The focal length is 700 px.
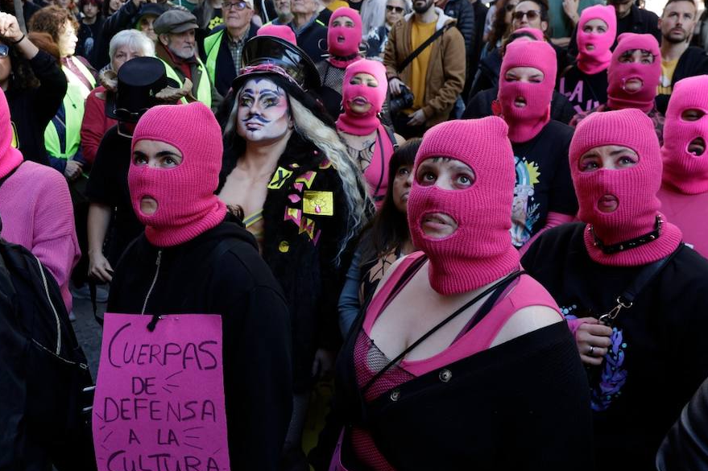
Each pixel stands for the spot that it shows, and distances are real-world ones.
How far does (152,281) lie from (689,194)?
2.03 m

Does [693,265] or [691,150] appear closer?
[693,265]

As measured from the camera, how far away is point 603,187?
2.21 meters

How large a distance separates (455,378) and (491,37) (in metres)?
6.16

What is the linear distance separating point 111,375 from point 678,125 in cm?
230

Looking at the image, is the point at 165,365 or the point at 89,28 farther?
the point at 89,28

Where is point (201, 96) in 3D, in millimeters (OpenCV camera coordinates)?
(-1182, -1074, 5408)

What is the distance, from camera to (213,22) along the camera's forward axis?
8657 millimetres

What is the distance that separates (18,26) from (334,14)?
2.68 m

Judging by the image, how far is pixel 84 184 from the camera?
476 centimetres

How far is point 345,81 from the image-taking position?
4.09 m

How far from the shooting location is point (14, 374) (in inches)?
74.2

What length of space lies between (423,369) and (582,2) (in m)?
6.80

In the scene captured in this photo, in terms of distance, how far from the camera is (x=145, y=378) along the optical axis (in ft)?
6.70

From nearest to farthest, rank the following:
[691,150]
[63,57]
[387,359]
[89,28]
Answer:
[387,359], [691,150], [63,57], [89,28]

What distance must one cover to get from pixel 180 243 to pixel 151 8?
532 centimetres

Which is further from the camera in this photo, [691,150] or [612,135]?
[691,150]

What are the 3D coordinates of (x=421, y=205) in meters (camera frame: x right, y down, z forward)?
(0.17, -0.07, 1.77)

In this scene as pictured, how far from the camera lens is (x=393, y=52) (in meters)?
6.78

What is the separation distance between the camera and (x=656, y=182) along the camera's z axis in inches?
87.6

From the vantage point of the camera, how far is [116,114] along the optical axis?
12.0 feet

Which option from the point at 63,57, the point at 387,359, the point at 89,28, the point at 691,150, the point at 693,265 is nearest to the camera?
the point at 387,359

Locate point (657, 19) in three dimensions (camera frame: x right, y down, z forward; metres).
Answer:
(2.79, -1.99, 6.88)
